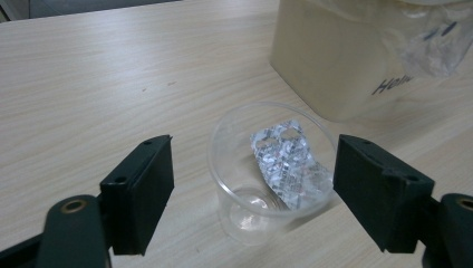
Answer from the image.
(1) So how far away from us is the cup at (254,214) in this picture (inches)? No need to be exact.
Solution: 8in
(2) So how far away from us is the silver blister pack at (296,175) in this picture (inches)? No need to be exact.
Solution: 9in
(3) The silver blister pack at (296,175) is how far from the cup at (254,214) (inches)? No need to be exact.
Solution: 2in
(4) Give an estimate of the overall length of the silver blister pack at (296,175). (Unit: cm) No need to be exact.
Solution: 9cm
